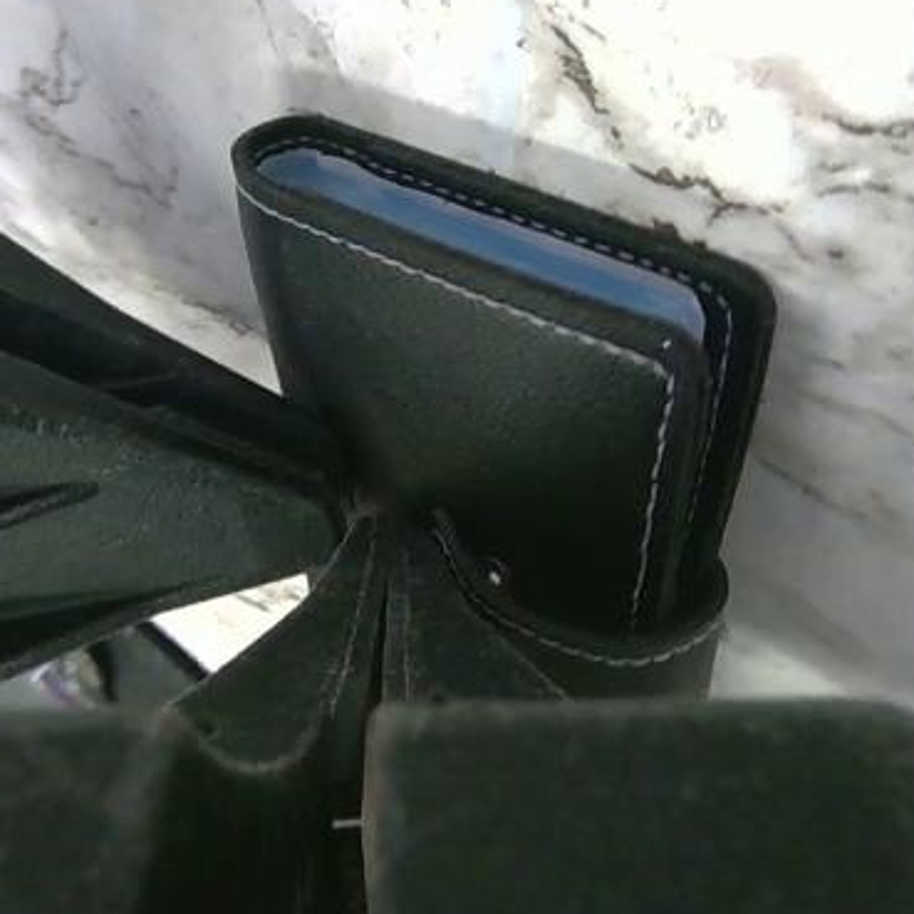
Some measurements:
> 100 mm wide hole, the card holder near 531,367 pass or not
yes
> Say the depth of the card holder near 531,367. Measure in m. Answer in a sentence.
The card holder near 531,367 has a depth from the camera of 0.107 m.
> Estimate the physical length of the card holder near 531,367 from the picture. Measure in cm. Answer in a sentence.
At full length, the card holder near 531,367 measures close to 6.9 cm.
